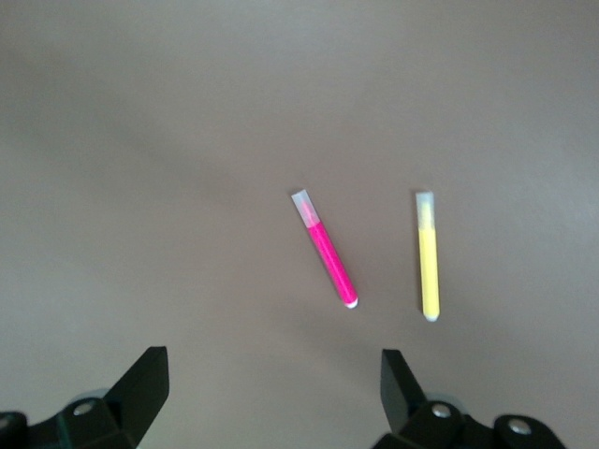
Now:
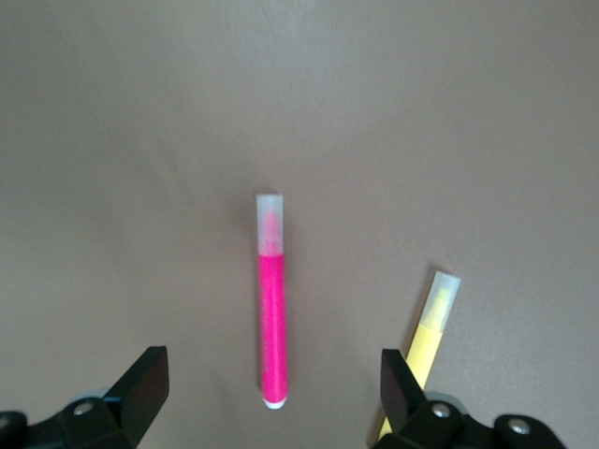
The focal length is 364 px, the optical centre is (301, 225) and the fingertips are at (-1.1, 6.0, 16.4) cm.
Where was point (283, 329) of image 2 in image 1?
[338, 262]
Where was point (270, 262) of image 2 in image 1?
[314, 229]
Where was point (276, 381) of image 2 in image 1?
[347, 291]
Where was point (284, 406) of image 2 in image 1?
[359, 304]
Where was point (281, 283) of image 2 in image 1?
[326, 238]
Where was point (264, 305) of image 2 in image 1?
[321, 254]
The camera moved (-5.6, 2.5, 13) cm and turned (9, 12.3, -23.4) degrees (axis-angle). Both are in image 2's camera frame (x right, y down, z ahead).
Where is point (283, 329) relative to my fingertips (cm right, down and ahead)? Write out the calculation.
In image 1: (338, 262)
Lens distortion: small
Without the rotation = (338, 262) rotated by (-9, -12.3, 23.4) degrees = (231, 316)
Shift in x = 231 − 283 = -52 px
Pixels from centre = 231 − 301 = -70 px
Depth = (focal length × move right − pixels from centre × move ahead) / shift = (364 × (-5.6) − (-70) × 13) / (-52) = (-2038.4 − (-910)) / (-52) = -1128.4 / (-52) = 21.7 cm
Right of the camera = (x − centre x) × depth / focal length = (283 − 301) × 21.7 / 364 = -1.1 cm
Down from the camera = (y − centre y) × depth / focal length = (329 − 225) × 21.7 / 364 = 6.2 cm
From the fingertips = (right, down, depth) − fingertips = (-1.1, 6.2, 21.7) − (-1.1, 6.0, 16.4) = (0.0, 0.2, 5.3) cm
Between the fingers? no
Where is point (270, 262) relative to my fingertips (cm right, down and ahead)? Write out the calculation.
In image 1: (314, 229)
Lens distortion: small
Without the rotation = (314, 229) rotated by (-9, -12.3, 23.4) degrees = (222, 275)
Shift in x = 222 − 270 = -48 px
Pixels from centre = 222 − 301 = -79 px
Depth = (focal length × move right − pixels from centre × move ahead) / shift = (364 × (-5.6) − (-79) × 13) / (-48) = (-2038.4 − (-1027)) / (-48) = -1011.4 / (-48) = 21.1 cm
Right of the camera = (x − centre x) × depth / focal length = (270 − 301) × 21.1 / 364 = -1.8 cm
Down from the camera = (y − centre y) × depth / focal length = (262 − 225) × 21.1 / 364 = 2.1 cm
From the fingertips = (right, down, depth) − fingertips = (-1.8, 2.1, 21.1) − (-1.1, 6.0, 16.4) = (-0.7, -3.9, 4.7) cm
Between the fingers? no
